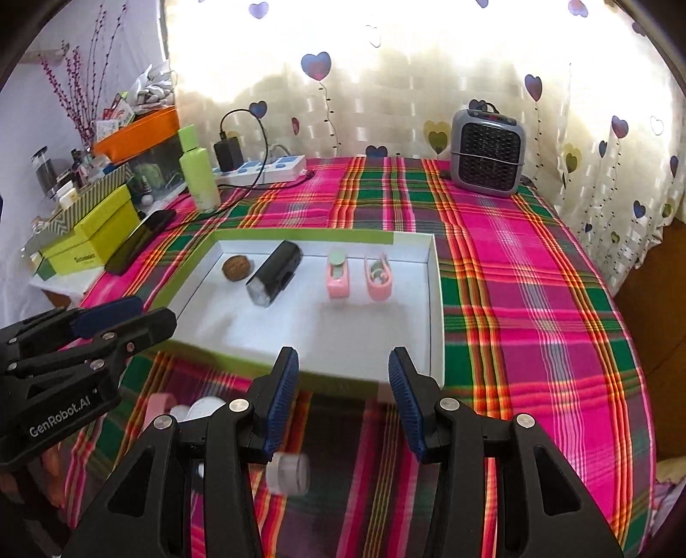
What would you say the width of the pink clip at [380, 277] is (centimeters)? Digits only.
2.2
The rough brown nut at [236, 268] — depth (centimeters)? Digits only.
24.7
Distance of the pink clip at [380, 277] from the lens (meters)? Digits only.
0.226
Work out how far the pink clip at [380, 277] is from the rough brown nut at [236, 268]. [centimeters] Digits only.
13.9
